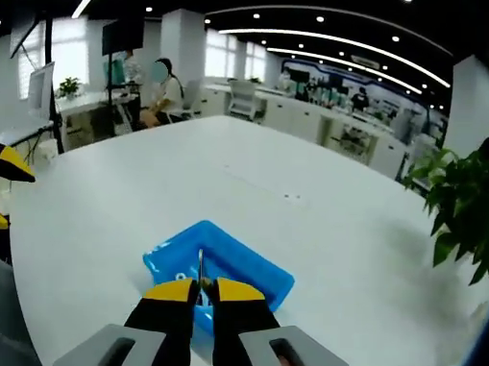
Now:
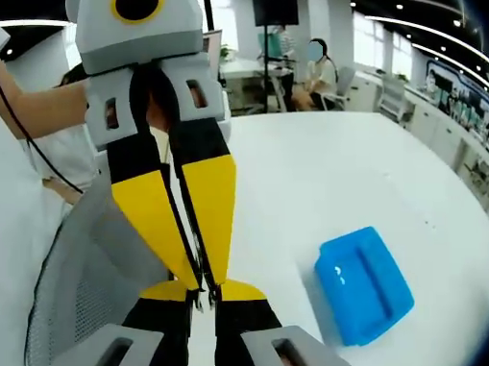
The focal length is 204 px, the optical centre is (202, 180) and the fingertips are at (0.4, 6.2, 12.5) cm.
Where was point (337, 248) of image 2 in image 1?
[173, 250]
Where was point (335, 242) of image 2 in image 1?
[164, 246]
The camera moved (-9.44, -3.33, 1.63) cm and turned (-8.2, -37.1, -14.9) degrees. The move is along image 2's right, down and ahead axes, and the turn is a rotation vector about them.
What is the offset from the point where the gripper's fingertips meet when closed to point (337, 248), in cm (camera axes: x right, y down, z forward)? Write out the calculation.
Same point in image 1: (173, 250)
Lens distortion: too large to triangulate
Depth by eye ≈ 25.8 cm
Right of the camera ≈ 21.4 cm
Down from the camera ≈ 10.8 cm
From the fingertips = (right, down, depth) - fingertips = (21.4, 10.8, 25.8) - (0.4, 6.2, 12.5) = (21.0, 4.6, 13.3) cm
Would the fingertips close on that exact spot? no
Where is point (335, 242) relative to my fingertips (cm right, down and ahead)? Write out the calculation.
Same point in image 1: (164, 246)
Lens distortion: too large to triangulate
Depth by eye ≈ 24.8 cm
Right of the camera ≈ 20.0 cm
Down from the camera ≈ 9.3 cm
From the fingertips = (right, down, depth) - fingertips = (20.0, 9.3, 24.8) - (0.4, 6.2, 12.5) = (19.6, 3.1, 12.3) cm
Would the fingertips close on that exact spot? no
